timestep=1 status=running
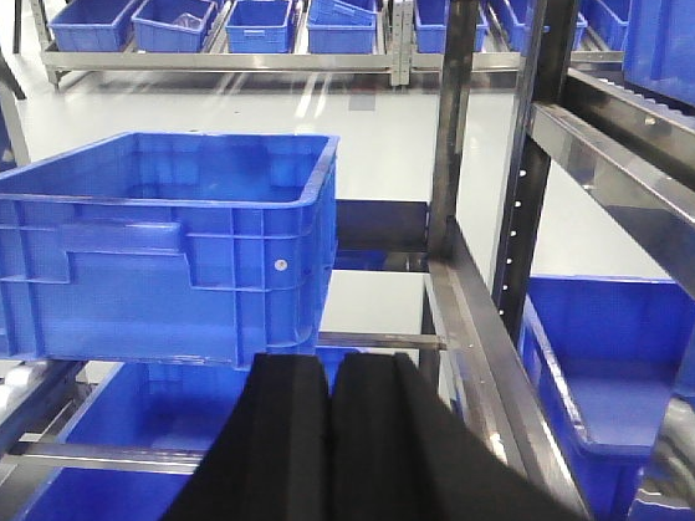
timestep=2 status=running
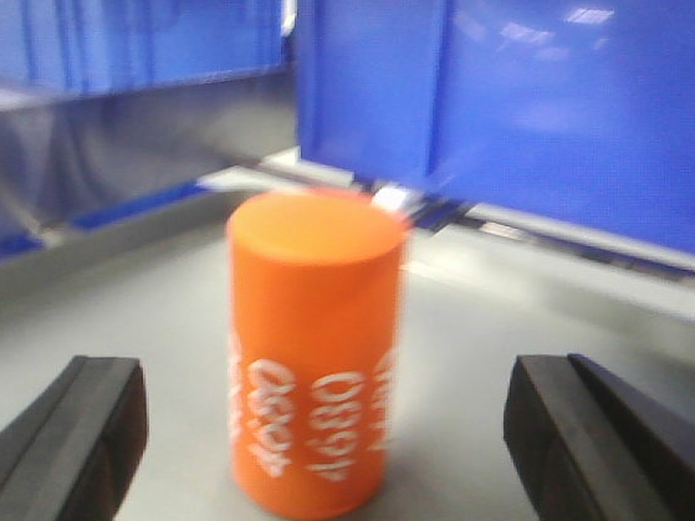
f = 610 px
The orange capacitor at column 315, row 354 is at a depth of 14.9 cm.
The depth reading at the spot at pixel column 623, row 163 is 36.6 cm.
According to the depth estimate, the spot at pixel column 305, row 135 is 48.2 cm from the camera.
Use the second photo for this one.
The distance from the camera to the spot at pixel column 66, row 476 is 7.5 cm.
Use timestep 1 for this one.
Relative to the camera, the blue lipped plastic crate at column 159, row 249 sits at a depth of 52.9 cm.
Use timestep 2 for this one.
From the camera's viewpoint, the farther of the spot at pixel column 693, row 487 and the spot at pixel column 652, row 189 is the spot at pixel column 652, row 189.
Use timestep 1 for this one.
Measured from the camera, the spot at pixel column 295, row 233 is 52.6 cm away.
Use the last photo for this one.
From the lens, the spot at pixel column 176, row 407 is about 20.8 cm away.
